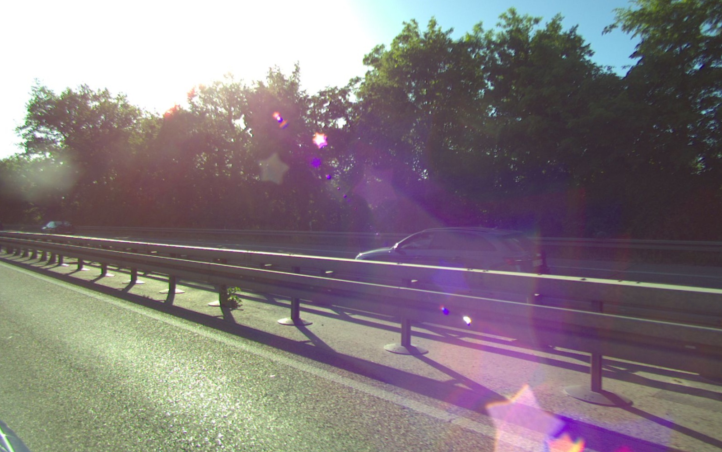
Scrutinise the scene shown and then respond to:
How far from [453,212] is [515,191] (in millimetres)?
3452

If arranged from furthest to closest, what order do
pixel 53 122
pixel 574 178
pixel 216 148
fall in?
pixel 53 122 > pixel 216 148 > pixel 574 178

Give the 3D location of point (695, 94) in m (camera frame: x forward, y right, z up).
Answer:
(16.28, 12.13, 4.64)

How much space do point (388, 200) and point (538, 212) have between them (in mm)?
8899

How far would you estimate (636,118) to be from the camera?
16.2m

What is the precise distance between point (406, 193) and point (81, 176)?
52999mm

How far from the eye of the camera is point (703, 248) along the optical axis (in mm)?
14310

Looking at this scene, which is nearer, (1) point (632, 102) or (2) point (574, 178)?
(1) point (632, 102)

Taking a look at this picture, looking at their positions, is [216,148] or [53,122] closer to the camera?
[216,148]

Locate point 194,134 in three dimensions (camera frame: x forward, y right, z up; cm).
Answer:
(3842, -1431, 766)

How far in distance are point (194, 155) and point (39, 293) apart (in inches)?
1226

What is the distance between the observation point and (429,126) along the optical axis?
82.3 feet

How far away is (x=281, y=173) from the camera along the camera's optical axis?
31401 mm

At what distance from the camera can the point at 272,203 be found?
107ft

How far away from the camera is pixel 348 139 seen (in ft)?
96.1

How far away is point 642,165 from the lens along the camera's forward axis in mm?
17353

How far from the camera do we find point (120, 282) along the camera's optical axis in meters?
11.2

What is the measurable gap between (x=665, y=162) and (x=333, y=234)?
18.7 meters

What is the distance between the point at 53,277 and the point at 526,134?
17626 millimetres

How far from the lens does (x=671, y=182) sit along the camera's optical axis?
55.4ft

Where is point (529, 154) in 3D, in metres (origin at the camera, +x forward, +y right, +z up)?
(19.25, 7.22, 2.97)

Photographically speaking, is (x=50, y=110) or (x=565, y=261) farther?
(x=50, y=110)

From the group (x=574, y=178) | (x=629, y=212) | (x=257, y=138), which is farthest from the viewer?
(x=257, y=138)
